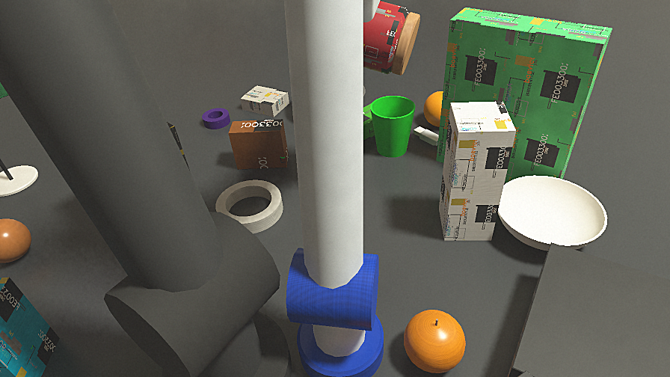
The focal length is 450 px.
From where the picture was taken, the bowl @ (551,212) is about 70.0 centimeters away.
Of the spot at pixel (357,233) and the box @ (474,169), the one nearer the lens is the spot at pixel (357,233).
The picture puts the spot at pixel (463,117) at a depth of 57.7 centimeters.
